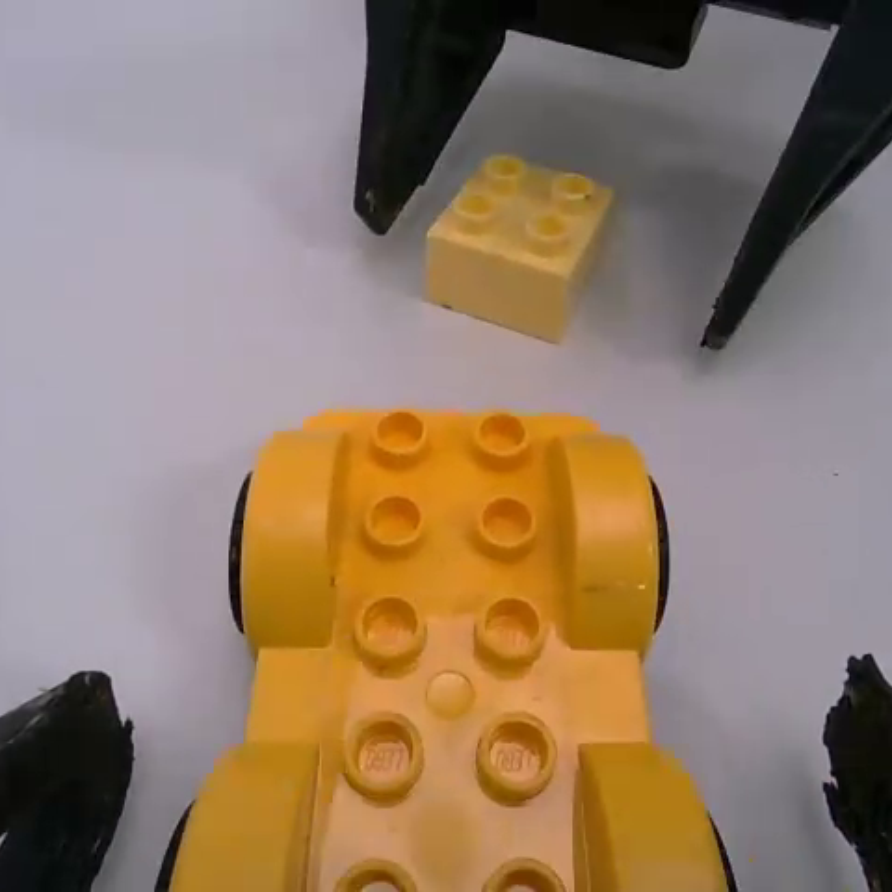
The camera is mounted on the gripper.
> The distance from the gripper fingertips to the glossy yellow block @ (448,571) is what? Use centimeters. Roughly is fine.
2 cm.
